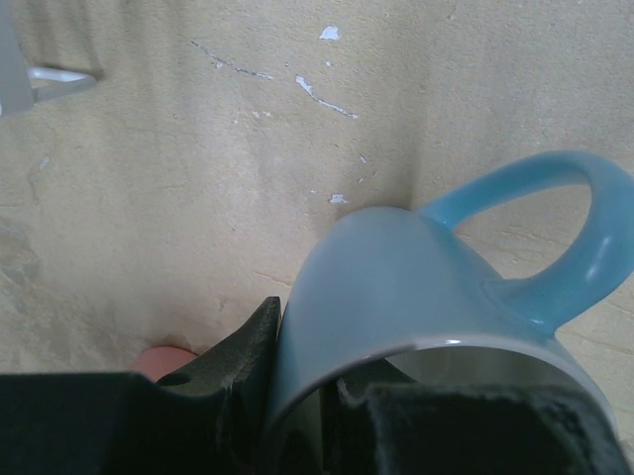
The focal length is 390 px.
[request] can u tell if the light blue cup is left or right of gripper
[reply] Right.
